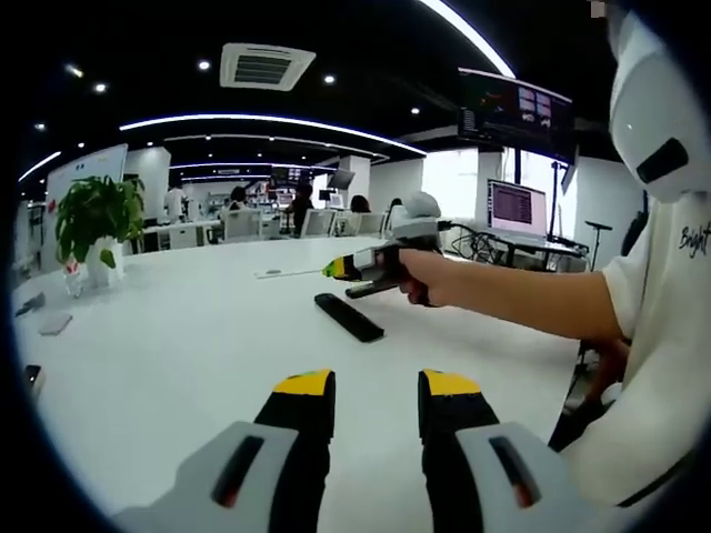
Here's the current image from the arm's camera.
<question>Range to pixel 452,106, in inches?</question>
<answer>117.5 in</answer>
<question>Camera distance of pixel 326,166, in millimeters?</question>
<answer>5970 mm</answer>
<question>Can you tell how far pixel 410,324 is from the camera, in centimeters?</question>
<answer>33.5 cm</answer>
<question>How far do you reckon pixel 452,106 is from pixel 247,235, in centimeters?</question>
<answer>363.7 cm</answer>
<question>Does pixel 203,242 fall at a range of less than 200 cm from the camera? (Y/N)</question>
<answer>N</answer>
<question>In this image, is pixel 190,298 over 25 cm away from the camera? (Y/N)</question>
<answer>Y</answer>
